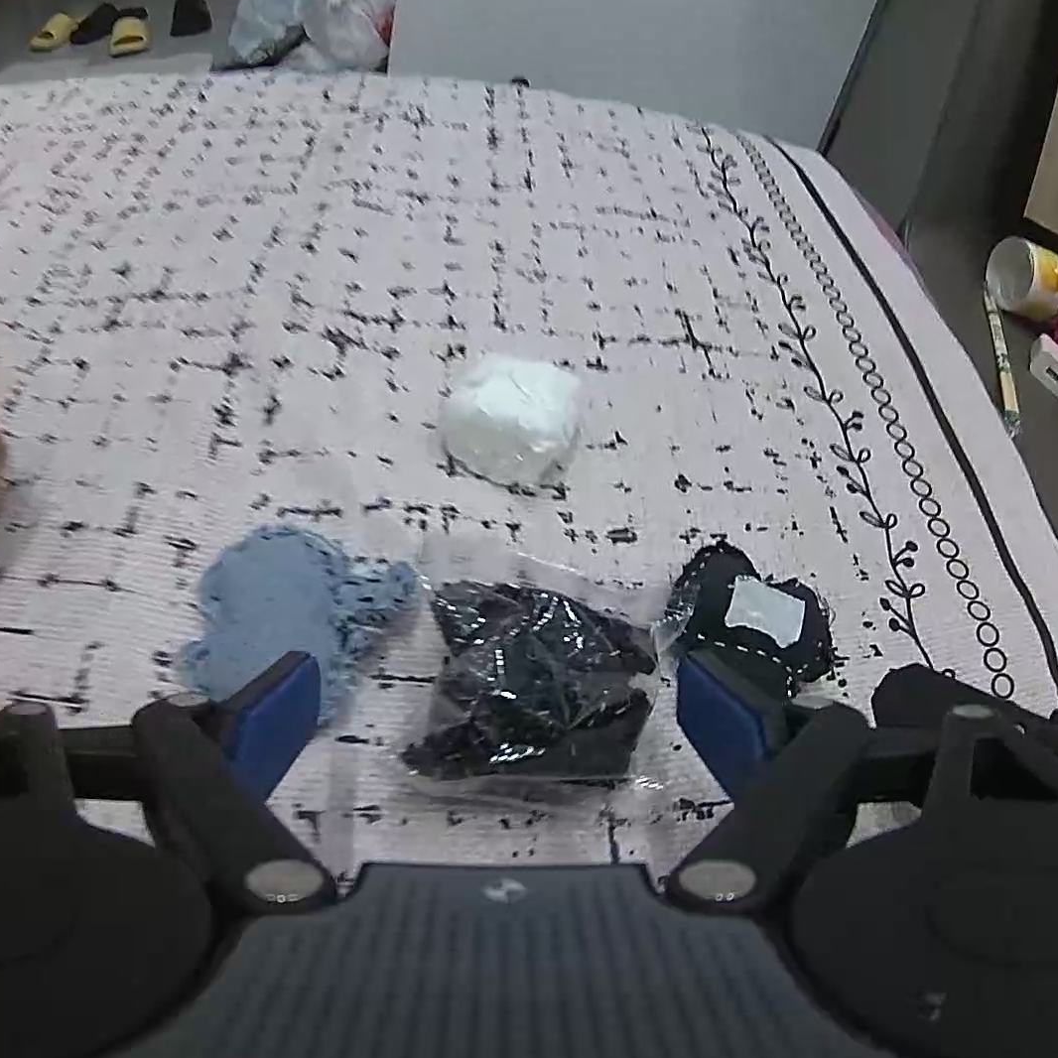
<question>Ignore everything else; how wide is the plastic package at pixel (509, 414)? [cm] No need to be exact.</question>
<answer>About 5 centimetres across.</answer>
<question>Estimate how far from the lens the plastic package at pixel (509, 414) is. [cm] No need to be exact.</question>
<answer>Roughly 24 centimetres from the viewpoint.</answer>
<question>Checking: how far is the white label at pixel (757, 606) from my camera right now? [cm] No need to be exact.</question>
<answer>I'd say 21 centimetres.</answer>
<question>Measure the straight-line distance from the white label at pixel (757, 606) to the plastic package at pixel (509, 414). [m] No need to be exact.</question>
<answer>Roughly 0.10 metres.</answer>
